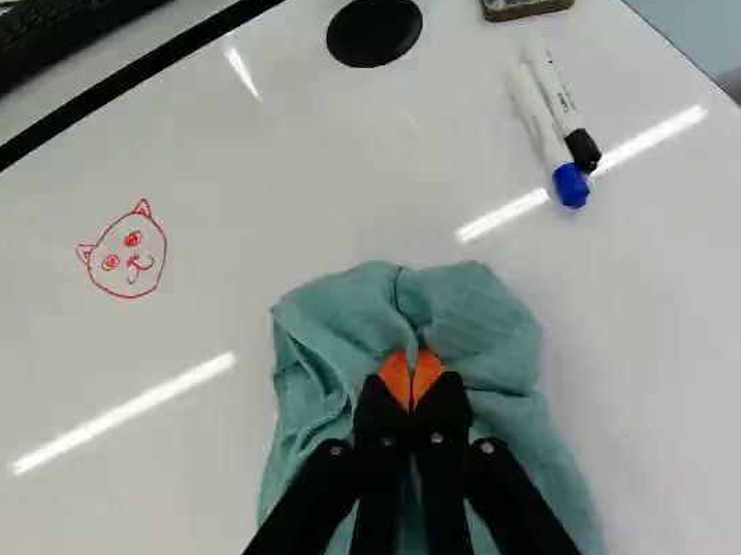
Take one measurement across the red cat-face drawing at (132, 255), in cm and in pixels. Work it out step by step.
True size ≈ 7.2 cm
Opposite edges: (95, 283), (164, 232)
Size in the image = √((164 - 95)² + (283 - 232)²) = 86 px
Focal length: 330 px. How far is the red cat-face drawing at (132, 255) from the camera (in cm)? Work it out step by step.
Depth = focal length × true size / size in the image = 330 × 7.2 / 86 = 27.6 cm
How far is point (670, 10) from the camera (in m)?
1.122
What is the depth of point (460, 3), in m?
0.298
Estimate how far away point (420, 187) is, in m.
0.256
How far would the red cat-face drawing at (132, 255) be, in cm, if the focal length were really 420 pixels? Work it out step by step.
Depth = focal length × true size / size in the image = 420 × 7.2 / 86 = 35.2 cm
